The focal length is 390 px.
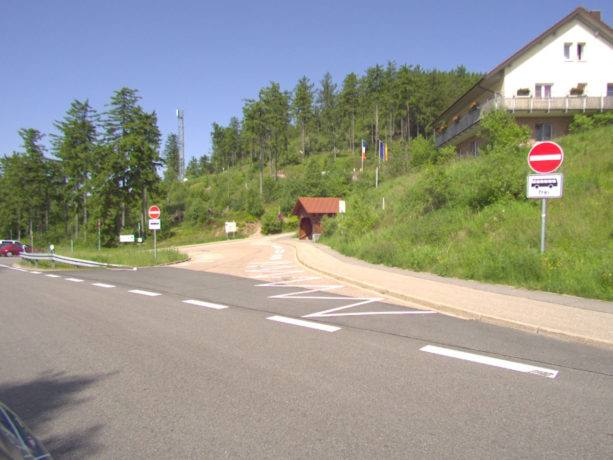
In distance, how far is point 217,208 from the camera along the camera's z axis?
5889 cm

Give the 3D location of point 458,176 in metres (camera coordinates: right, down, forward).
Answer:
(8.35, -2.84, 21.22)

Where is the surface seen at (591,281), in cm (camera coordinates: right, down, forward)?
(554, 97, 741)

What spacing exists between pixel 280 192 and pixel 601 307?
214 feet

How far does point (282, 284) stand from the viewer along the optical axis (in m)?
11.6

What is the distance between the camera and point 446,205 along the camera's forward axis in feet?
59.1

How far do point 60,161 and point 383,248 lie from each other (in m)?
71.0

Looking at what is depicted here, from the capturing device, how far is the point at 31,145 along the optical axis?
78578 millimetres

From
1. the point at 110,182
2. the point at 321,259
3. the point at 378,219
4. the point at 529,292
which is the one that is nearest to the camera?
the point at 529,292

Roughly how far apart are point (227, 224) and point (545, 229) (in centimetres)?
4566

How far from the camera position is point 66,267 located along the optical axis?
21.3 m

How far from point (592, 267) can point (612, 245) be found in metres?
2.11

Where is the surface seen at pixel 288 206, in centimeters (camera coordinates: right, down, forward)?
(-258, -346, 5862)

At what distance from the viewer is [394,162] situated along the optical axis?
1885 inches

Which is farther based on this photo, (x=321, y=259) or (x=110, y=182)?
(x=110, y=182)

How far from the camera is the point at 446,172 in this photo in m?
18.4

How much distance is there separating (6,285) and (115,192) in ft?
136

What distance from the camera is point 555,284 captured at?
26.1ft

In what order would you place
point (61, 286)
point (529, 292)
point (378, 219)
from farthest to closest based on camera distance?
1. point (378, 219)
2. point (61, 286)
3. point (529, 292)

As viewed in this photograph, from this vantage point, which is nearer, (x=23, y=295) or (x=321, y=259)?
(x=23, y=295)

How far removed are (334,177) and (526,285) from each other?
2227 inches

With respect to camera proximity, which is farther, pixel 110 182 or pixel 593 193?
pixel 110 182

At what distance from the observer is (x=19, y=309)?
333 inches
